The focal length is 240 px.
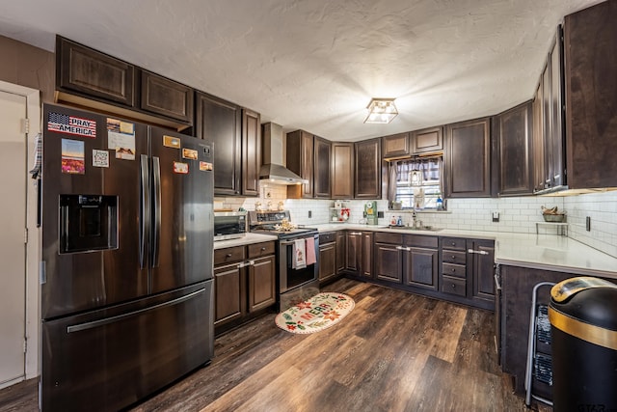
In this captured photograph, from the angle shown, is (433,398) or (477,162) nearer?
(433,398)

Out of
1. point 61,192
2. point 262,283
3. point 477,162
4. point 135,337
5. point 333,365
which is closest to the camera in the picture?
point 61,192

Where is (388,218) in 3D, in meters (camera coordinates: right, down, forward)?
(1.42, 0.22, 4.34)

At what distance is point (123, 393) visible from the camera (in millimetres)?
1516

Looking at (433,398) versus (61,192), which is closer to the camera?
(61,192)

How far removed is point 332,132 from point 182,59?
8.00 feet

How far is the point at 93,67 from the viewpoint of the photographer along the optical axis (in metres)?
1.80

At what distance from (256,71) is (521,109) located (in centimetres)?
296

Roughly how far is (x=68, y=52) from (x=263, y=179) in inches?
81.9

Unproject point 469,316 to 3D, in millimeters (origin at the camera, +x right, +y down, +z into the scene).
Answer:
(1862, 1278, 2805)

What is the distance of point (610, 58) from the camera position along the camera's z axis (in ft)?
4.36

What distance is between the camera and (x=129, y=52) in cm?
184

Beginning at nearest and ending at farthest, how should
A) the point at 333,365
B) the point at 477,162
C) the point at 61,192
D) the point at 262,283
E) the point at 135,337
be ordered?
1. the point at 61,192
2. the point at 135,337
3. the point at 333,365
4. the point at 262,283
5. the point at 477,162

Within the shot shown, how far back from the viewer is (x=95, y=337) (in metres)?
1.42

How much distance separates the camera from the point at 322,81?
2.29 meters

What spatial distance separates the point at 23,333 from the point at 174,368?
115 cm

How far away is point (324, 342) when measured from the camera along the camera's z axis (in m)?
2.28

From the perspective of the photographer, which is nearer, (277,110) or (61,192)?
(61,192)

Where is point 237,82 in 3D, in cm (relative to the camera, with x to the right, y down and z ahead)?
(-68, -118, 233)

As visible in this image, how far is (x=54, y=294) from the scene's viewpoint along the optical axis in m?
1.31

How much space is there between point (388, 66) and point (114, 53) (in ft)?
7.02

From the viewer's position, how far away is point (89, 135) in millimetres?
1422

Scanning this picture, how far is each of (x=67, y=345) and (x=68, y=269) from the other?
42cm
